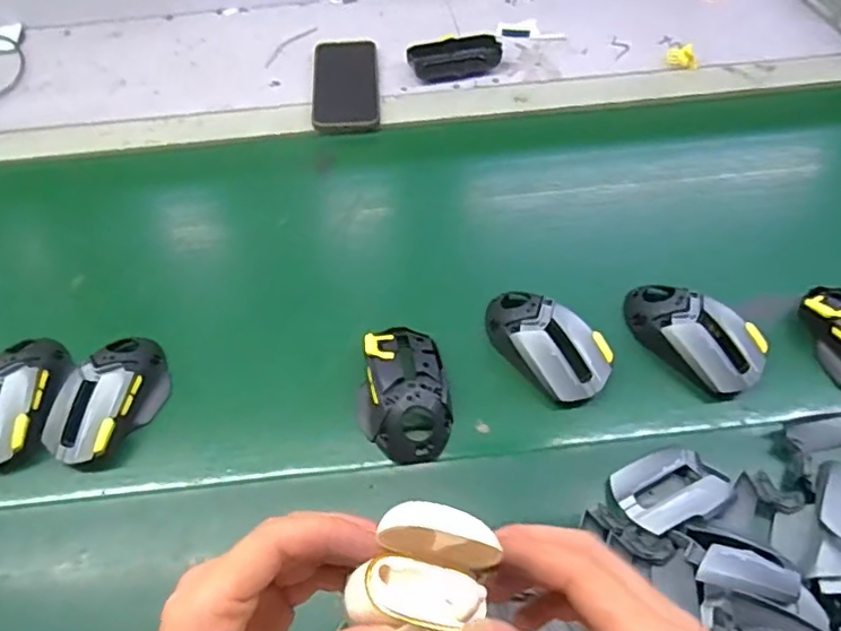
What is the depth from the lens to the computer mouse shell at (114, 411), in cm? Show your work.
Edge pixels: (49, 452), (162, 348)
Real span parallel to the image plane ≈ 12.6 cm
Span in the image = √((162 − 49)² + (452 − 348)²) = 154 px
Focal length ≈ 630 px
Depth = focal length × real span ÷ span in the image = 630 × 12.6 ÷ 154 = 51.5 cm
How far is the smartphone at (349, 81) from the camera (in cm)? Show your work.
Edge pixels: (345, 41), (345, 132)
Real span parallel to the image plane ≈ 10.9 cm
Span in the image = 132 − 41 = 91 px
Depth = focal length × real span ÷ span in the image = 630 × 10.9 ÷ 91 = 75.5 cm
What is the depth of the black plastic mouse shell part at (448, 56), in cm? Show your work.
Edge pixels: (408, 63), (503, 50)
Real span parallel to the image plane ≈ 11.6 cm
Span in the image = √((503 − 408)² + (63 − 50)²) = 96 px
Depth = focal length × real span ÷ span in the image = 630 × 11.6 ÷ 96 = 76.1 cm
